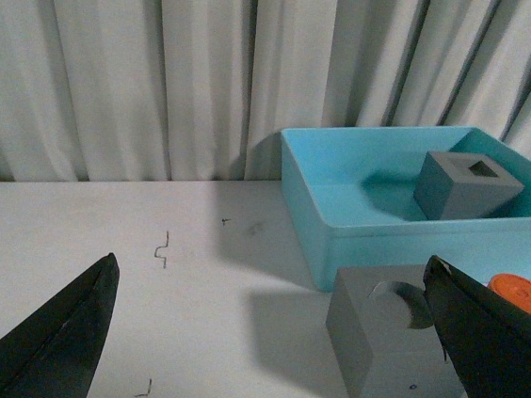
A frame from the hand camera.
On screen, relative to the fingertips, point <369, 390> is lower.
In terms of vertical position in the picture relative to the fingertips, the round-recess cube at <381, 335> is further down.
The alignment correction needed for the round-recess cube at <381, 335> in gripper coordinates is 11 cm to the right and 17 cm down.
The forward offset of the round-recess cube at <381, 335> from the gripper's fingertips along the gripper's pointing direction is 11 cm.
